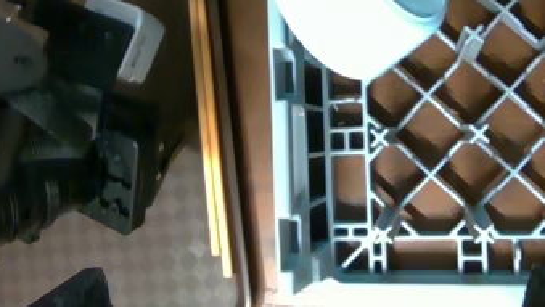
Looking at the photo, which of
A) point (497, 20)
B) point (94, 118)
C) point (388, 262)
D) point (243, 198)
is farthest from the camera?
point (243, 198)

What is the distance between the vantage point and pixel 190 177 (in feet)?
1.354

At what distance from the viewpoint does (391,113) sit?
0.365 m

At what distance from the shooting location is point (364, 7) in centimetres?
25.5

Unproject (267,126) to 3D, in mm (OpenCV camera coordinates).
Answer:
(-3, -21, 396)

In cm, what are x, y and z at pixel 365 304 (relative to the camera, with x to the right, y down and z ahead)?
(6.4, 10.2, 35.7)

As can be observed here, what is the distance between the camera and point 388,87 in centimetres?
36.3

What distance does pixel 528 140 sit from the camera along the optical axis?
33.6cm

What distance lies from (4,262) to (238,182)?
8.67 inches

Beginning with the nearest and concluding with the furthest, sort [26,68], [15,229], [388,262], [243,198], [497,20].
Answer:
[26,68]
[15,229]
[497,20]
[388,262]
[243,198]

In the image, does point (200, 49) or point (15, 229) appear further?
point (200, 49)

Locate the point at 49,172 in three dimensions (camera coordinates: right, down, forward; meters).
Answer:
(-0.115, 0.009, 0.283)

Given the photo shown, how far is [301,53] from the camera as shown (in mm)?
319

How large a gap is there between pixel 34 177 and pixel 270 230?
17.7 centimetres

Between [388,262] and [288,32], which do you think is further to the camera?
[388,262]

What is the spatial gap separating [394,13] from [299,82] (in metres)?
0.077

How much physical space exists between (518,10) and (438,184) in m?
0.130

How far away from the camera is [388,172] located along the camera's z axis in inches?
14.45

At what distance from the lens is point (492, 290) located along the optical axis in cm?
33.0

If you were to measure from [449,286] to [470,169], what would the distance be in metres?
0.080

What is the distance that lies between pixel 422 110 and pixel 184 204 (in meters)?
0.194

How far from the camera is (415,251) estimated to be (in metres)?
0.361

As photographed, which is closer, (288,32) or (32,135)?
(32,135)
